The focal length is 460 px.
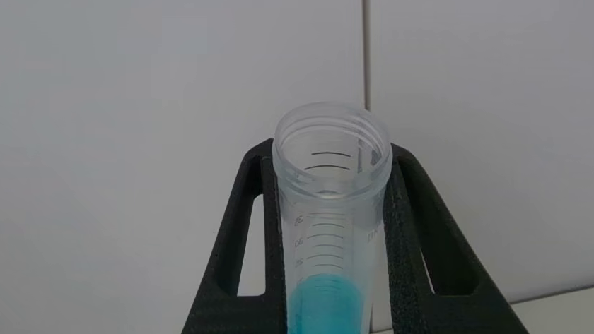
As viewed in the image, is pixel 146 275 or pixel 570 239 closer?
pixel 146 275

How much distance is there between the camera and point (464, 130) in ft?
1.06

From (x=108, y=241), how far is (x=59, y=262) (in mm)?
43

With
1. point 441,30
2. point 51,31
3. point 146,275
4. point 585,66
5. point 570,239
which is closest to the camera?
point 51,31

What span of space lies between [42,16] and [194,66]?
0.267ft

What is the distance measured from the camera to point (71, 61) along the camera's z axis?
9.93 inches

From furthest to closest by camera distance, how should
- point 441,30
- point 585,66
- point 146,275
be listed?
point 146,275 > point 585,66 > point 441,30

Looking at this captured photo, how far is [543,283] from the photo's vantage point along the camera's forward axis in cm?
45.8

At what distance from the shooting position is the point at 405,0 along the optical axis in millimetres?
262

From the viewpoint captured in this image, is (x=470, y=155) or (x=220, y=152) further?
(x=470, y=155)

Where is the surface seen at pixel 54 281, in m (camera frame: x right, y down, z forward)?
(-0.186, 0.088, 0.347)

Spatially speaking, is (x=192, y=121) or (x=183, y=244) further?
(x=183, y=244)

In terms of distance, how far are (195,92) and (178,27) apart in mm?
40

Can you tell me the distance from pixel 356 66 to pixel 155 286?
0.773 feet

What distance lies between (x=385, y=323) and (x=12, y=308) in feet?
1.07

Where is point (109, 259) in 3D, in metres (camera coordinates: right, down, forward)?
(-0.142, 0.070, 0.343)

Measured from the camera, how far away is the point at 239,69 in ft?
0.88

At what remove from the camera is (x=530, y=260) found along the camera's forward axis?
0.43 meters

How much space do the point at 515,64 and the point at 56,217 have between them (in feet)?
1.07

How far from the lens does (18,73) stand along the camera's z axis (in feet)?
0.83

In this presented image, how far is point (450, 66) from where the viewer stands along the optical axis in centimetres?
29.1

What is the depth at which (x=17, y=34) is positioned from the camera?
0.24m

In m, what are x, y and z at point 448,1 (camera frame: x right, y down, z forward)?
(0.089, -0.097, 0.267)
